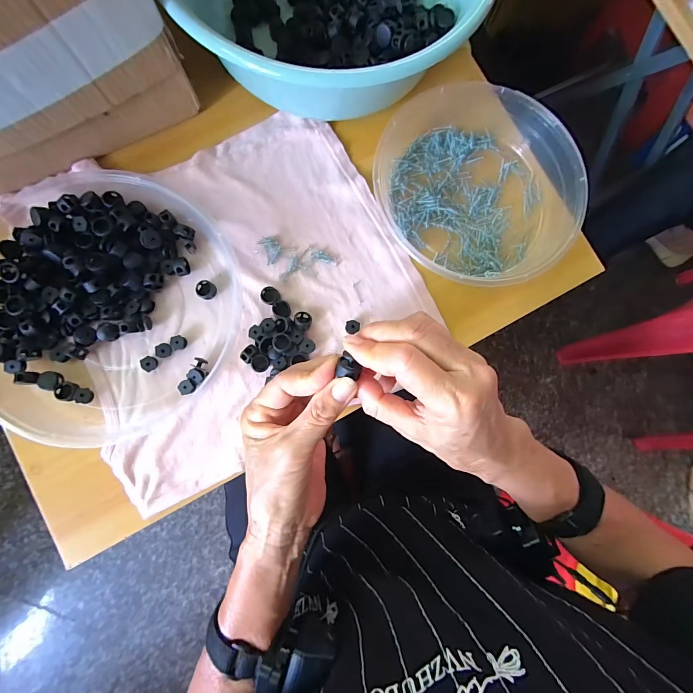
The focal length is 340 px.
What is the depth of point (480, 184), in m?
0.327
